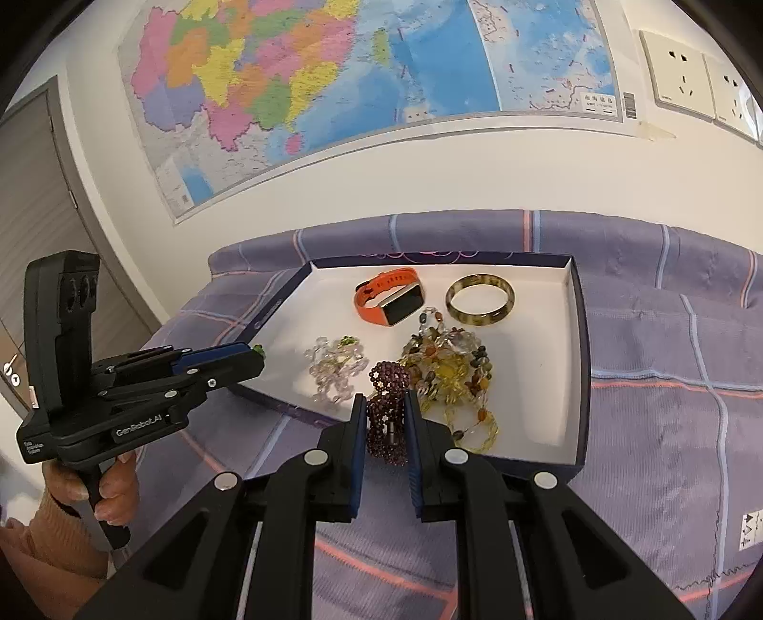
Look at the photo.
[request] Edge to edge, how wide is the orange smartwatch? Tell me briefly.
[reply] Somewhere near 6.2cm.
